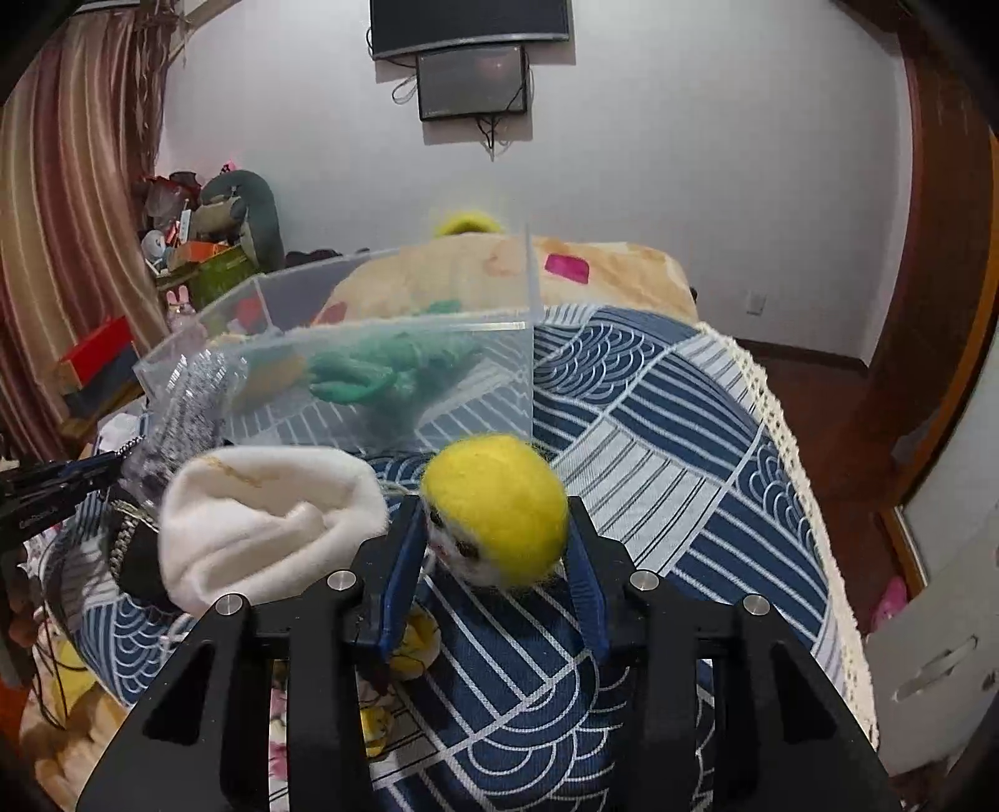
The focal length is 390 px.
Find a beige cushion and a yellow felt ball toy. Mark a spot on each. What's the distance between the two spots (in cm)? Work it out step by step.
Beige cushion: at (474, 275), depth ~ 29.8 cm
Yellow felt ball toy: at (499, 509), depth ~ 9.5 cm
Gap in the image plane ~ 13.7 cm
Depth gap = 29.8 - 9.5 = 20.3 cm
Total distance = sqrt(gap in the image plane**2 + depth gap**2) = sqrt(13.7**2 + 20.3**2) = 24.5 cm
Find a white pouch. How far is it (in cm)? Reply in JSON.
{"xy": [269, 524], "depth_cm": 9.6}
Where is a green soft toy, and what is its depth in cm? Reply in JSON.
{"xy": [388, 371], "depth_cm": 16.5}
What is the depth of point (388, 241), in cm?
149.5
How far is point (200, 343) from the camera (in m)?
0.23
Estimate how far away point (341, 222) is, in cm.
145.0
